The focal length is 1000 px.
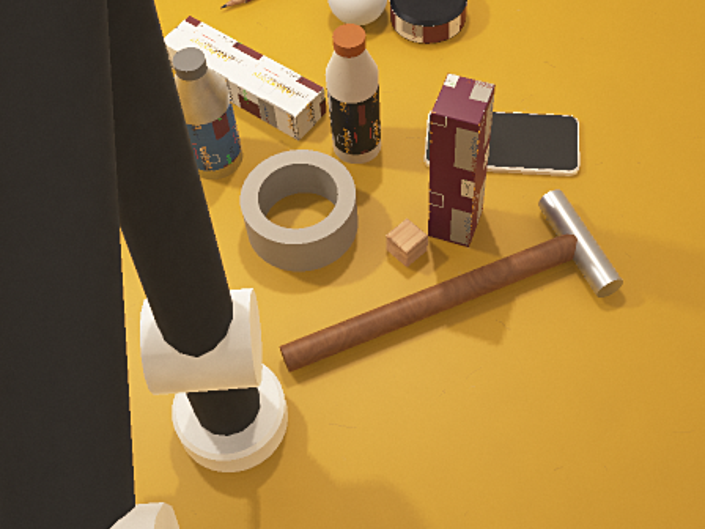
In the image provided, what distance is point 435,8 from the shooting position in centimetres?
108.2

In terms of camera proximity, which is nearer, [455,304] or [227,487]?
[227,487]

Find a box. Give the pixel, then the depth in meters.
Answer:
[458, 158], 0.850 meters

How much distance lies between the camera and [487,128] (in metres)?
0.85

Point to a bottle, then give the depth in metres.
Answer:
[208, 115], 0.937 metres

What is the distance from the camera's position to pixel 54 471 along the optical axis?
0.38 meters

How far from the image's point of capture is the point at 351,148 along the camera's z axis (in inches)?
39.33

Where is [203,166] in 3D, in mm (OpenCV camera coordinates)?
(-149, -99, 1000)

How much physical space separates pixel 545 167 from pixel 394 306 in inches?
8.82

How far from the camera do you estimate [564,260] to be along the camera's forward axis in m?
0.93

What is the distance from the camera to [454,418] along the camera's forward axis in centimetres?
86.9

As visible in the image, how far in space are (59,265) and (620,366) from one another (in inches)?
24.44

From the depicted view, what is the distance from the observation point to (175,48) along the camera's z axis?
1.07 meters

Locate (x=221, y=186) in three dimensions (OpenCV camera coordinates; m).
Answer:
(-0.133, -0.079, 1.014)

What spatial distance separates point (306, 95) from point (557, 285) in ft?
1.04

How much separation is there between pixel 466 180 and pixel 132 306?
33.4 centimetres

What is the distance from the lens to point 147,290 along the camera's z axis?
2.181 ft
